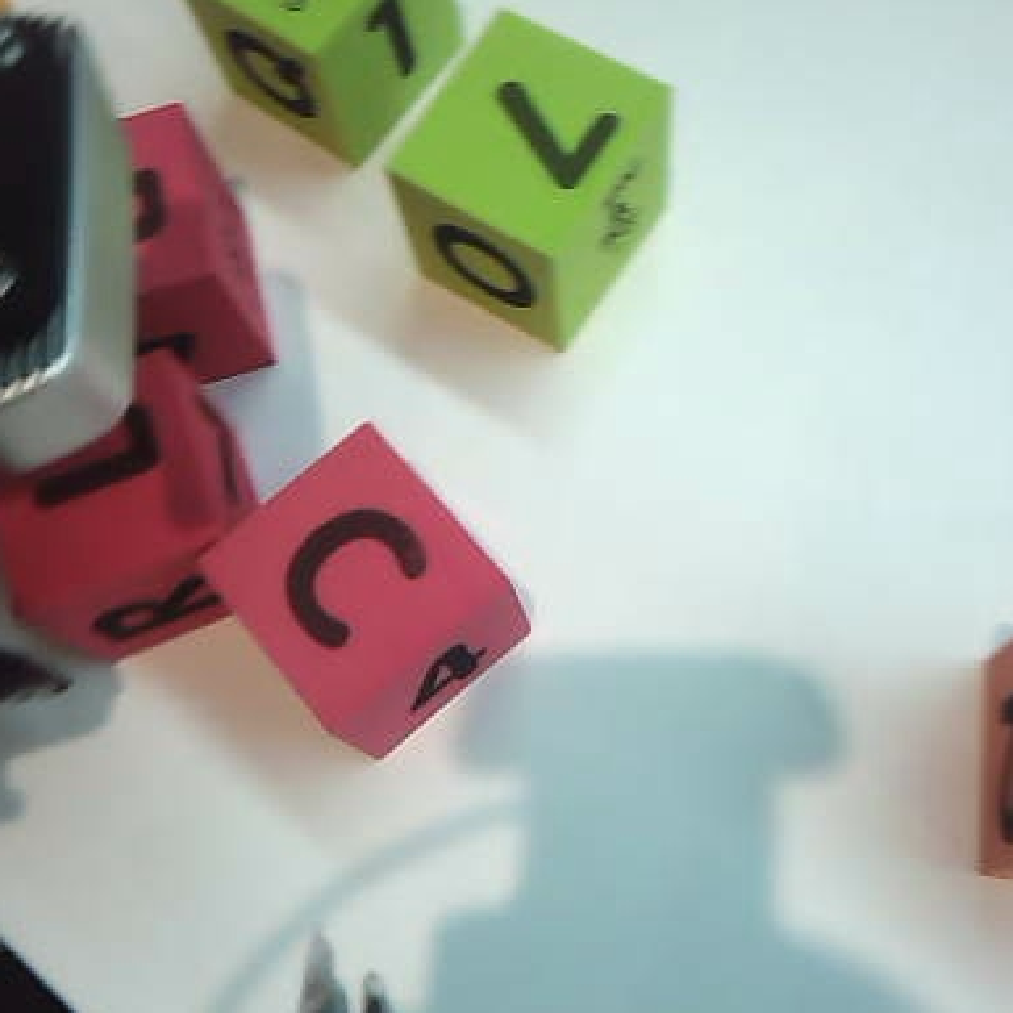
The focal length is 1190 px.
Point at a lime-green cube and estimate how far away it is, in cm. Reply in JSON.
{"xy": [532, 174], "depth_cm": 27.9}
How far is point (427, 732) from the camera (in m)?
0.30
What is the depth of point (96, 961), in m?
0.29
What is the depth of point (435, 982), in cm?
28.1
